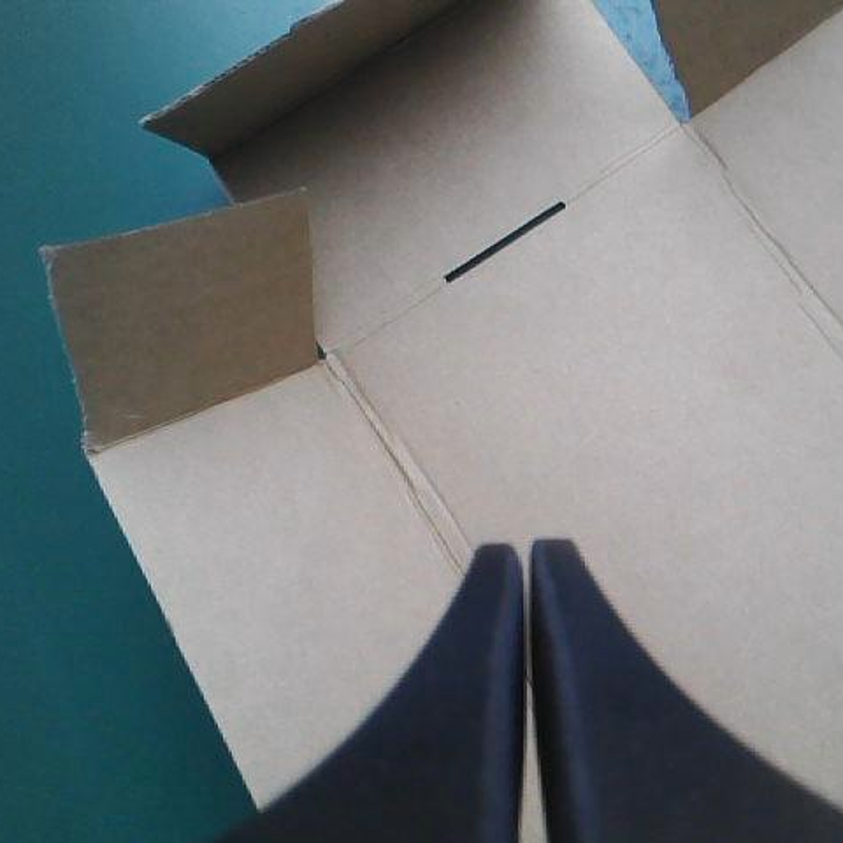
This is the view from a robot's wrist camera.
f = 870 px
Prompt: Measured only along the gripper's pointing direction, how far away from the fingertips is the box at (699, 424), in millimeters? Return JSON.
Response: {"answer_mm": 210}

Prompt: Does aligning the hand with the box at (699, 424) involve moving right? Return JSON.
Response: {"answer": true}

